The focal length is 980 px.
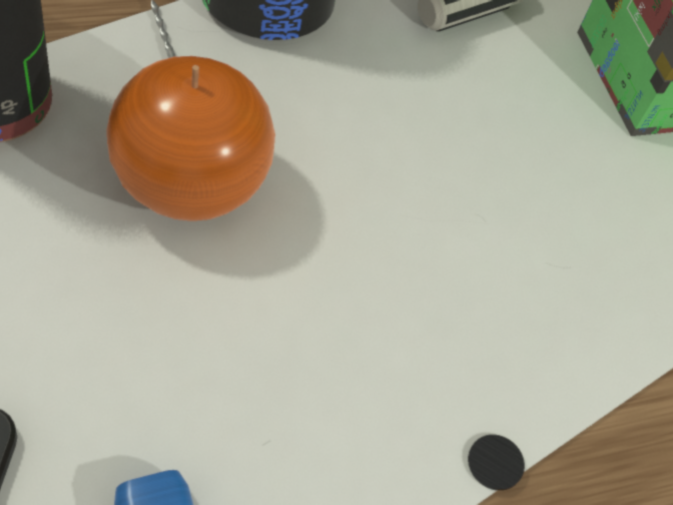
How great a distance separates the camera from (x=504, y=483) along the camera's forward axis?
377mm

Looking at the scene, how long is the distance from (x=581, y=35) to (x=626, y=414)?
223 mm

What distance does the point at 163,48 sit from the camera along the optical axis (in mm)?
479

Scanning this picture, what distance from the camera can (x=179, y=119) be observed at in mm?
377

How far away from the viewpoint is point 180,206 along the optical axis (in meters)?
0.39

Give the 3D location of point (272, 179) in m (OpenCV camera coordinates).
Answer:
(-0.029, -0.033, 0.445)

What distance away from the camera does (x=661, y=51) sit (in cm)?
46.1

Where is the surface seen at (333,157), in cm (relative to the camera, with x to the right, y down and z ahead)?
(-0.1, -4.4, 45.7)

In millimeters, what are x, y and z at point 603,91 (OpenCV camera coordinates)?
(140, -85, 511)

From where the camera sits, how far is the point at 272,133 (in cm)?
40.6

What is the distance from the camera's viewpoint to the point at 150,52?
476 mm

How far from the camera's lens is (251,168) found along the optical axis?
0.39 metres

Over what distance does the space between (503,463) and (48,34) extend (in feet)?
0.96

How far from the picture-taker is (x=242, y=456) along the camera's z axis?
370 mm
